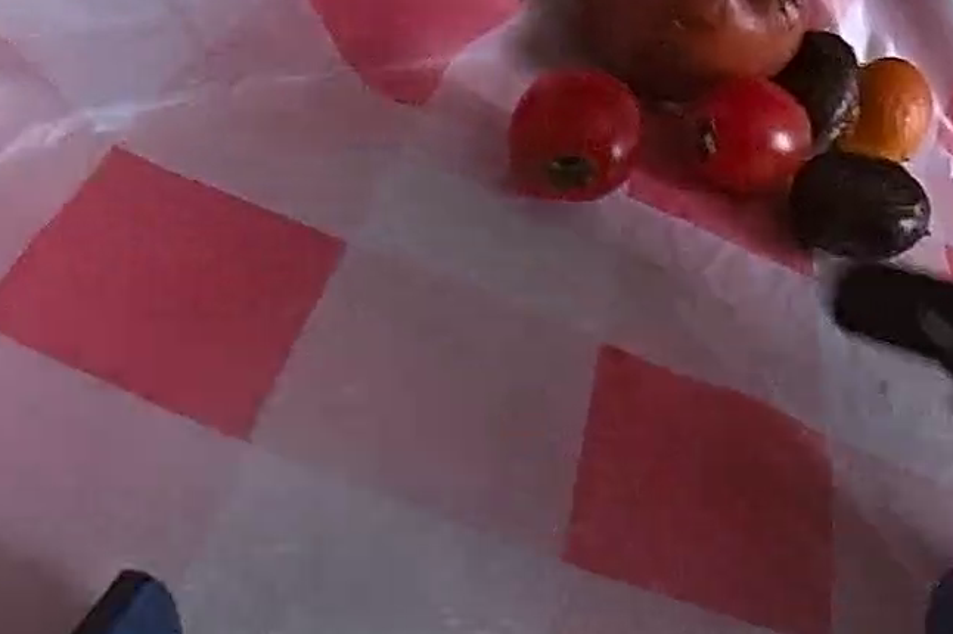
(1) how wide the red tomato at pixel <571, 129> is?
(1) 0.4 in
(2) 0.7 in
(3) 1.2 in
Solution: (3)
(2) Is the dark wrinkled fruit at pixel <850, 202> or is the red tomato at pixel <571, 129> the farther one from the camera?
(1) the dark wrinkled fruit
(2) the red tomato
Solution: (1)
